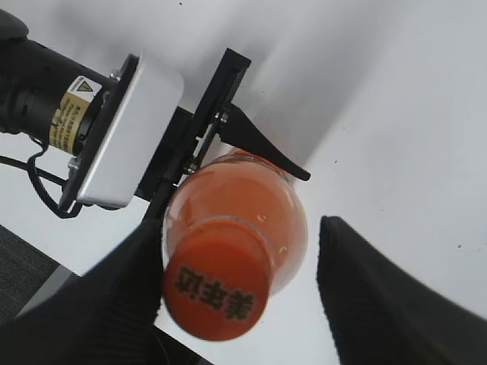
The cap at (217,290) lies roughly 2.2 cm from the fingertips.
